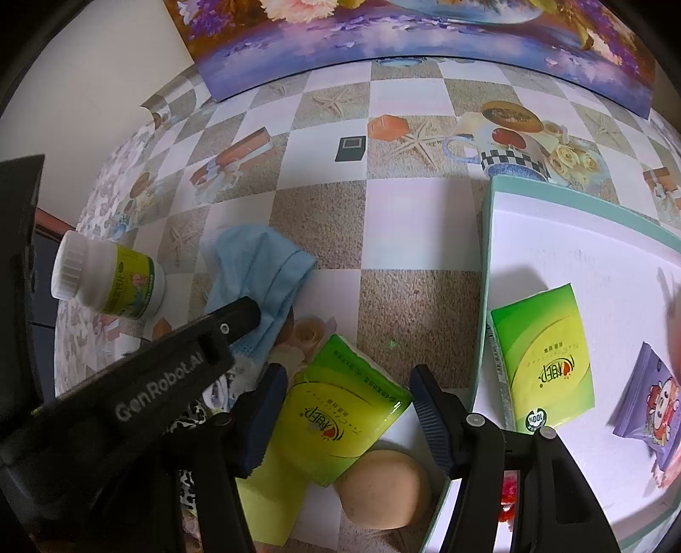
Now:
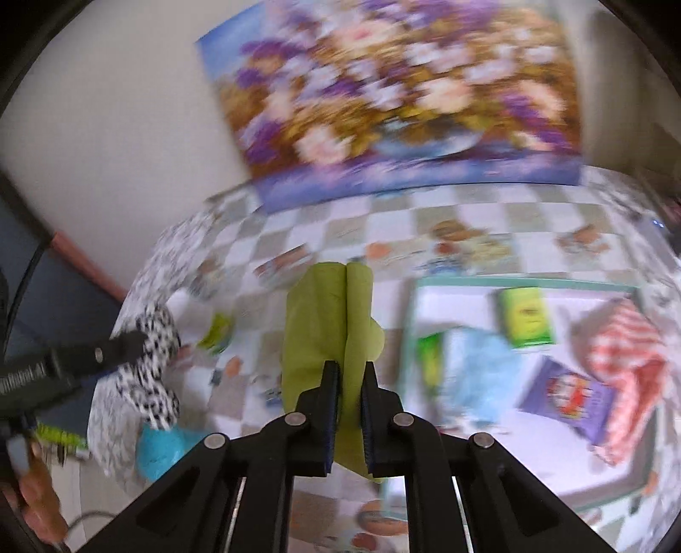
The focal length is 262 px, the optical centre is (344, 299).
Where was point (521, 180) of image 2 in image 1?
[588, 86]
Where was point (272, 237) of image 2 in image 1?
[217, 129]
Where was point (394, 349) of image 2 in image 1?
[435, 314]
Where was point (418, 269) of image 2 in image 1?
[469, 161]
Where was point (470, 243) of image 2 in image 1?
[545, 140]
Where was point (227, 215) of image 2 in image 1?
[172, 117]
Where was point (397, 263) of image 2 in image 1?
[430, 149]
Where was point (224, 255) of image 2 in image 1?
[157, 168]
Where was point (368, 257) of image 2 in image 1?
[374, 138]
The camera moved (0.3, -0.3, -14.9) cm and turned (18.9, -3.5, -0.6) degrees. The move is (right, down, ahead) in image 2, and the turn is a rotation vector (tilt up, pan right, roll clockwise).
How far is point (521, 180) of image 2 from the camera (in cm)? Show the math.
Same point in image 1: (588, 86)
Lens distortion: too large to triangulate
Depth ≈ 31.2 cm
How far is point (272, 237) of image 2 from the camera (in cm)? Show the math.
Same point in image 1: (217, 129)
Lens distortion: too large to triangulate
Depth ≈ 42.8 cm
